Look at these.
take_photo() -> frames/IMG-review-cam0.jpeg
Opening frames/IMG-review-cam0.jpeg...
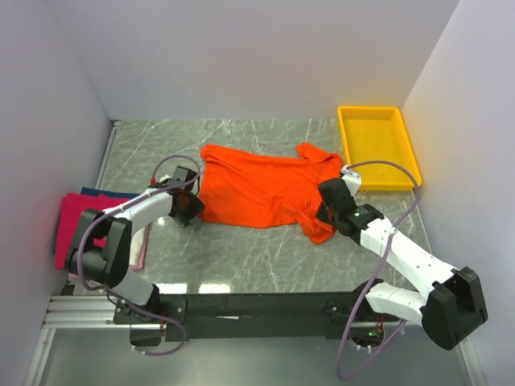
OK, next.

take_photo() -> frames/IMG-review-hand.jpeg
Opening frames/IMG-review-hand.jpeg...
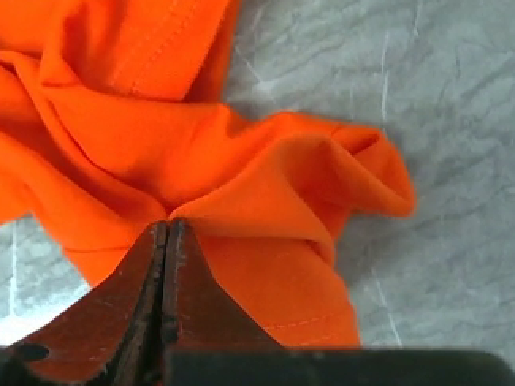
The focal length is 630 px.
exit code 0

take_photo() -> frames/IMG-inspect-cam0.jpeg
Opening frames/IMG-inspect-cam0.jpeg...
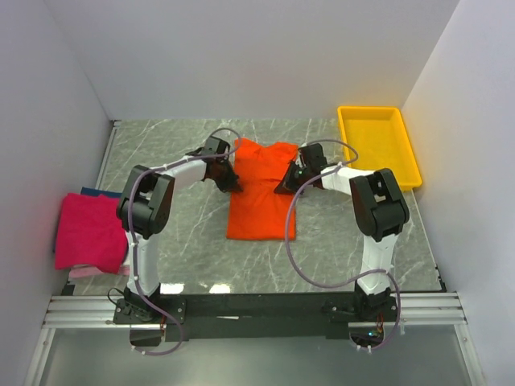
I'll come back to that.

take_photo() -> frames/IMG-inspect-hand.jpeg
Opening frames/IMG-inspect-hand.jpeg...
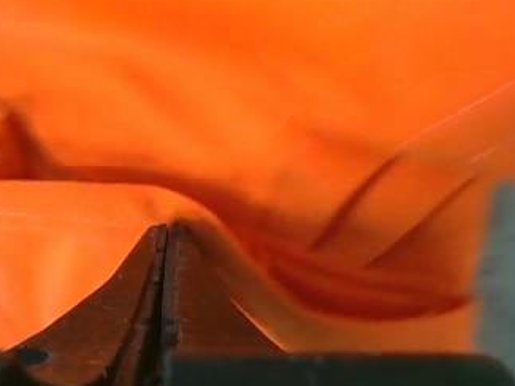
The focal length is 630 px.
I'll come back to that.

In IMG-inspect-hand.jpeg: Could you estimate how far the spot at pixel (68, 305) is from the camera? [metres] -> 0.193
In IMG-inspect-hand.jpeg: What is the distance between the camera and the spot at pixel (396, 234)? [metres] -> 0.121
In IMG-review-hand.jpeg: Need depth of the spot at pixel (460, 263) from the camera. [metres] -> 0.239
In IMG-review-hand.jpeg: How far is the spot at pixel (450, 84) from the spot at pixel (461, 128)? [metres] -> 0.016
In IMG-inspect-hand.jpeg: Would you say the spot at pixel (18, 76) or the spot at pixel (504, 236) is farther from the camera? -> spot at pixel (18, 76)
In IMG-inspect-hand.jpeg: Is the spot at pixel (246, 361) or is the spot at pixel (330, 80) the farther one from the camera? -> spot at pixel (330, 80)
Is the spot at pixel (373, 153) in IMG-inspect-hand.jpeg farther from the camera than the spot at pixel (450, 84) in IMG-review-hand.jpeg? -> no
